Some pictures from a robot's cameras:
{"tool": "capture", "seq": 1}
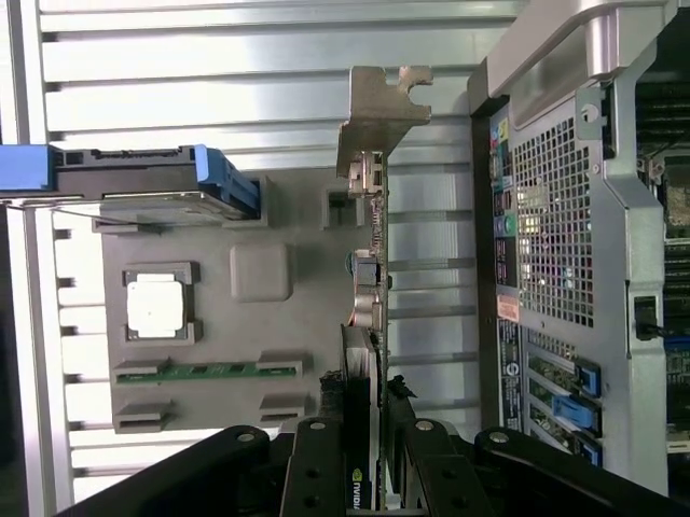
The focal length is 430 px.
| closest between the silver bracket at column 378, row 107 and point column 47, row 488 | the silver bracket at column 378, row 107 |
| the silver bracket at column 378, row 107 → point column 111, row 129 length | 31.1cm |
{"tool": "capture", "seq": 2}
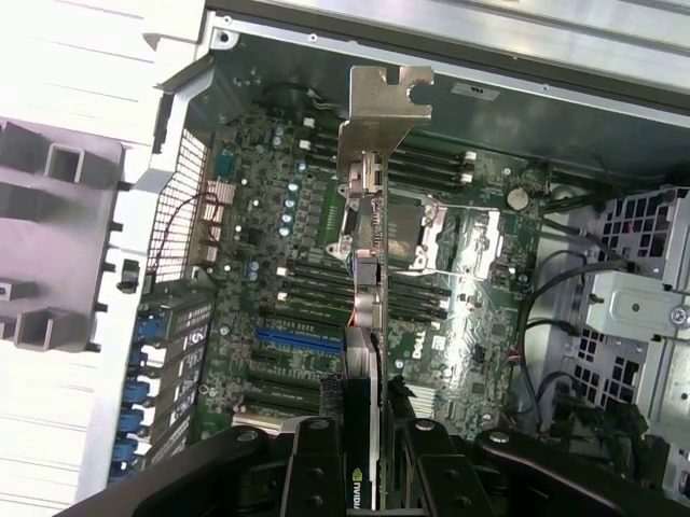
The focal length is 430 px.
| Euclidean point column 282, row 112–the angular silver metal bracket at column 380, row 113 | 28.1cm |
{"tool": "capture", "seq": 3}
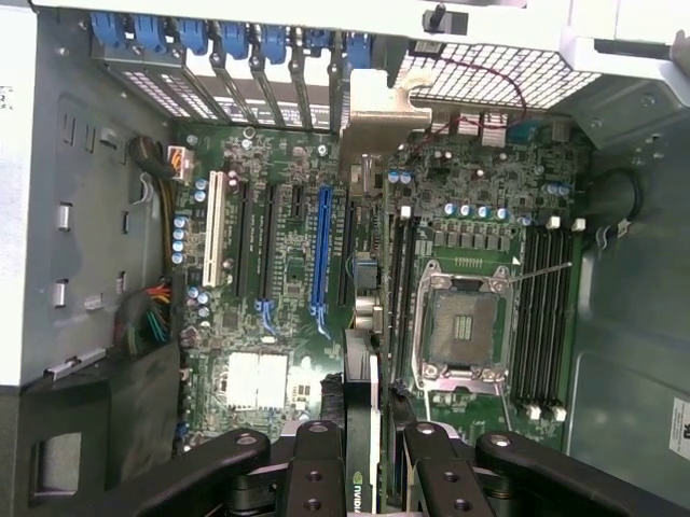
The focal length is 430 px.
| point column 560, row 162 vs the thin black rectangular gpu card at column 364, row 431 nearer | the thin black rectangular gpu card at column 364, row 431 |
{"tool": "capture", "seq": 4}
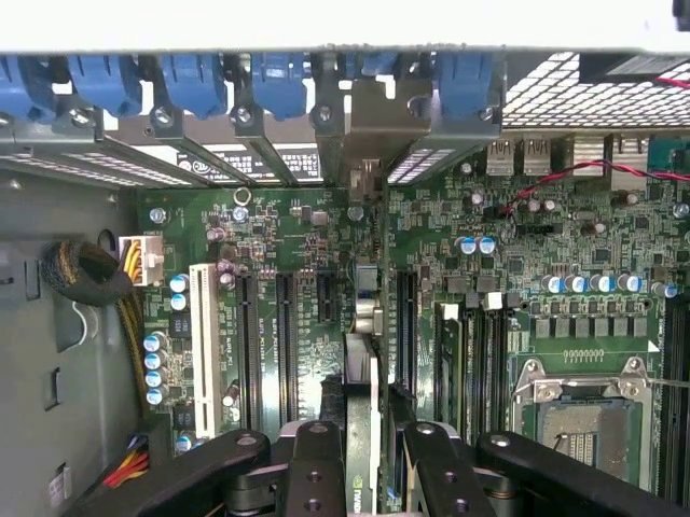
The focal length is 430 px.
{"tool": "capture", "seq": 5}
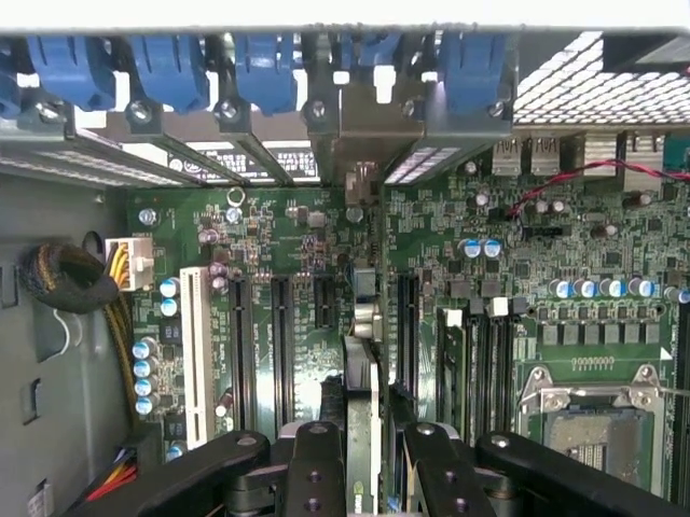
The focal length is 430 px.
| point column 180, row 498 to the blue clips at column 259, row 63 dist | 8.5cm |
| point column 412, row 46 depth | 8.9cm |
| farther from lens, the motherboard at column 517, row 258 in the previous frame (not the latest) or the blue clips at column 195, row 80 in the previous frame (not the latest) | the motherboard |
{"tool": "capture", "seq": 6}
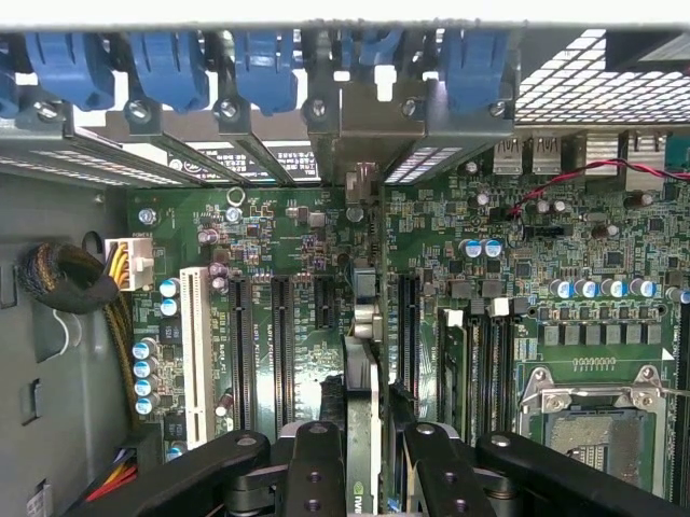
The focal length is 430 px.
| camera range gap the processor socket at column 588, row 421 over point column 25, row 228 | 6.7cm |
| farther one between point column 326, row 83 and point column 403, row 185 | point column 403, row 185 |
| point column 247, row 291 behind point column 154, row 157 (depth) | 8.0cm |
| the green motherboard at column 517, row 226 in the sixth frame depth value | 20.7cm |
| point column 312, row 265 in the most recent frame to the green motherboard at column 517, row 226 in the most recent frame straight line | 10.2cm |
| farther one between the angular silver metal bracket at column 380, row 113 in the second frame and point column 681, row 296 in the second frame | point column 681, row 296 in the second frame |
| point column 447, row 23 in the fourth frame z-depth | 6.6cm |
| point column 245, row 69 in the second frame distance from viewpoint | 30.3cm |
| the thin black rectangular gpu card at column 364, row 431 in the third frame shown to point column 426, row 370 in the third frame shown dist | 20.5cm |
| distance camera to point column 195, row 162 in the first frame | 19.3cm |
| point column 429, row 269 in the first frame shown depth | 35.5cm |
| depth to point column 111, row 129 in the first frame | 34.7cm |
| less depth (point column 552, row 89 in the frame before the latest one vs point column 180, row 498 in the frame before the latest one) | point column 180, row 498 in the frame before the latest one |
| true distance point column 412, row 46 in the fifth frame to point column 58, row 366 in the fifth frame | 17.1cm |
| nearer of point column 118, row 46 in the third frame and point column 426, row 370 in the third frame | point column 118, row 46 in the third frame |
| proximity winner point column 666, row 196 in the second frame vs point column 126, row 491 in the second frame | point column 126, row 491 in the second frame |
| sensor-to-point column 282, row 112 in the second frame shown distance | 38.6cm |
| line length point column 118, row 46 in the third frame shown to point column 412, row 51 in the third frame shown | 14.7cm |
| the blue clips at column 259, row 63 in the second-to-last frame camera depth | 8.2cm |
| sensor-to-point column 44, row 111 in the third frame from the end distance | 9.9cm |
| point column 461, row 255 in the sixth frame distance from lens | 20.8cm |
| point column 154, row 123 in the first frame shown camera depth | 34.7cm |
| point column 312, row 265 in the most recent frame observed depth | 20.7cm |
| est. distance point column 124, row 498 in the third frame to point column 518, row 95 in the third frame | 28.4cm |
